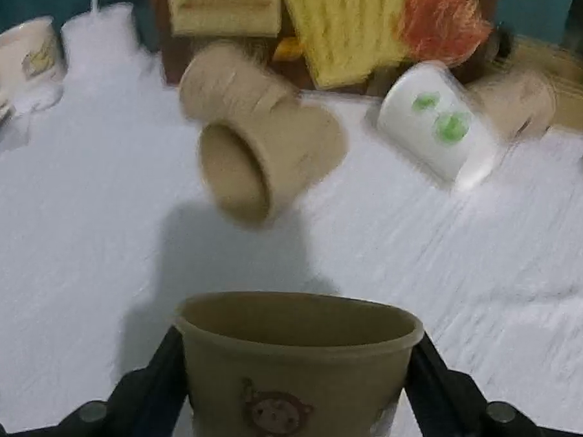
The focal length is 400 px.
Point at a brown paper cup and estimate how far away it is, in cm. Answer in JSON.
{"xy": [308, 146], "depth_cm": 24.2}
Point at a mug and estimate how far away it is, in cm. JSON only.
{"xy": [24, 56], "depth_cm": 36.3}
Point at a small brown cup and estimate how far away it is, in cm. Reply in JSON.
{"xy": [222, 82], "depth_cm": 28.9}
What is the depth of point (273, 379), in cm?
7.7
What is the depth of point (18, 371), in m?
0.18
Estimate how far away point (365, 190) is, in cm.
28.6
